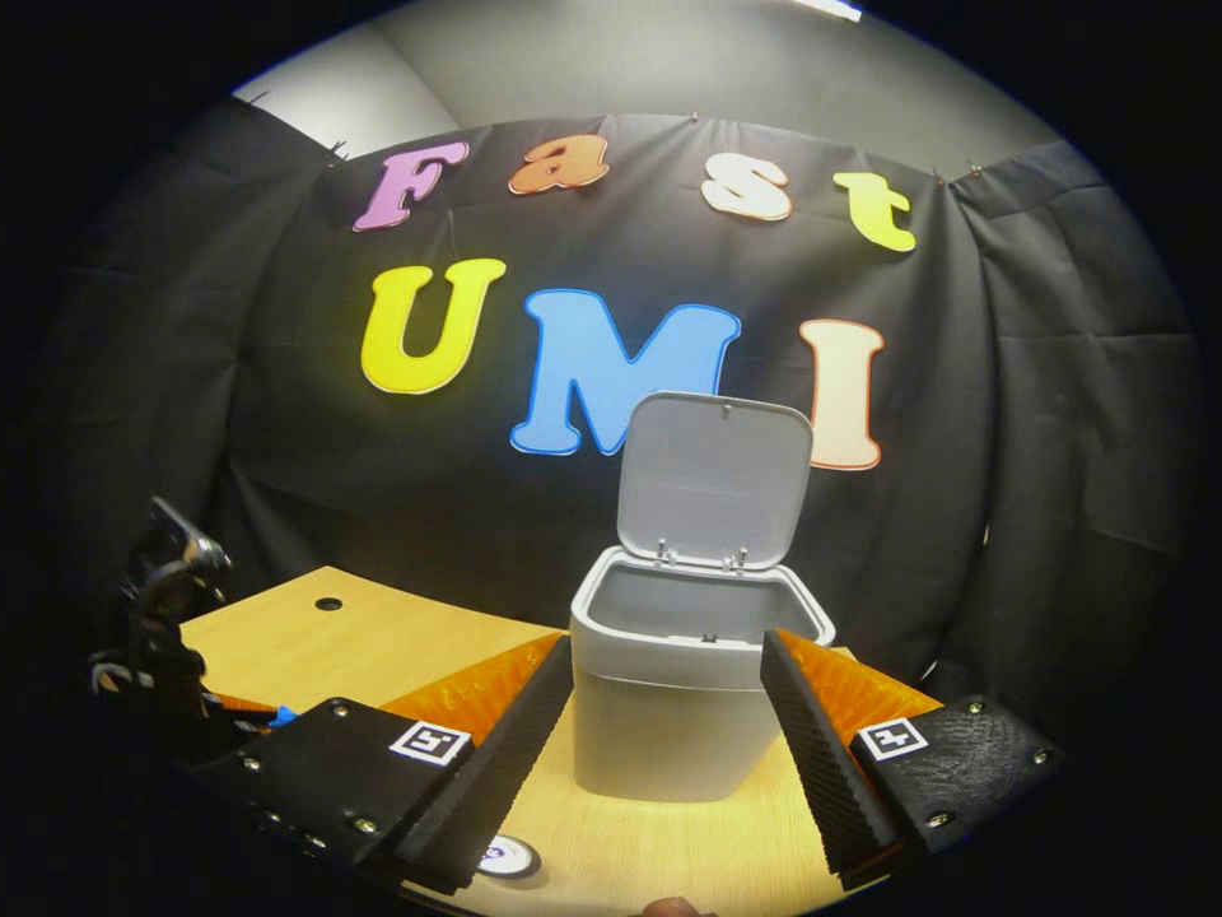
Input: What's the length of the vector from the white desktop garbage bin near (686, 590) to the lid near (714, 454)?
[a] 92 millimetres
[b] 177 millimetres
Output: b
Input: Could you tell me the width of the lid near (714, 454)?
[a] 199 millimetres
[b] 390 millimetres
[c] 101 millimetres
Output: a
